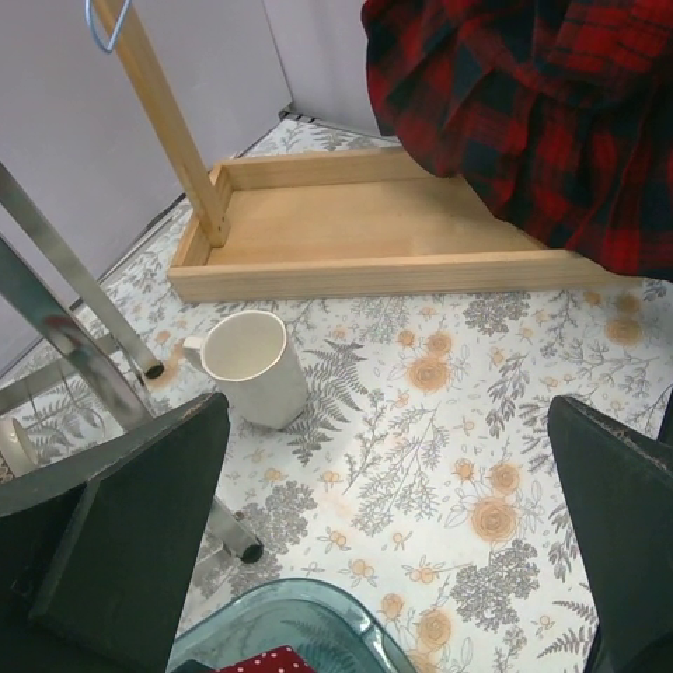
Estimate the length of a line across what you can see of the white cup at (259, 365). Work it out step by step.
True size ≈ 12.3 cm
Edge pixels: (219, 323), (302, 410)
Apparent size = √((302 - 219)² + (410 - 323)²) = 120 px
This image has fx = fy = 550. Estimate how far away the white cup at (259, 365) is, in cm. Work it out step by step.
Distance = focal length × true size / apparent size = 550 × 12.3 / 120 = 56.4 cm
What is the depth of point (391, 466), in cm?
54.1
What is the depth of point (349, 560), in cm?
49.1
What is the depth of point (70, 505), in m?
0.08
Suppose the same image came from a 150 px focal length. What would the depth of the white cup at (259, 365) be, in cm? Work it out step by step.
Distance = focal length × true size / apparent size = 150 × 12.3 / 120 = 15.4 cm
